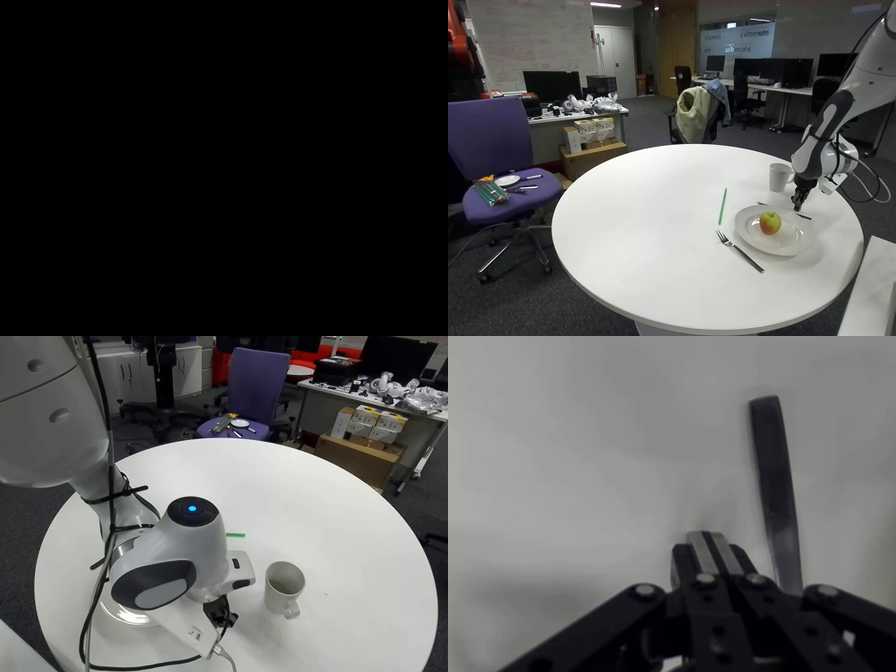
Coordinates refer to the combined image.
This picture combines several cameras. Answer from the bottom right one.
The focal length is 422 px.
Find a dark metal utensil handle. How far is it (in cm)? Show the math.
Pixel: (774, 471)
Edges: (760, 498), (794, 493)
Span in the image = sqrt((794 - 760)^2 + (498 - 493)^2) = 34 px
Real span ≈ 1.2 cm
Distance = focal length * real span / span in the image = 422 * 1.2 / 34 = 14.9 cm
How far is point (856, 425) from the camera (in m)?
0.144
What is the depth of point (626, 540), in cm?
16.9
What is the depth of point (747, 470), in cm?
15.4
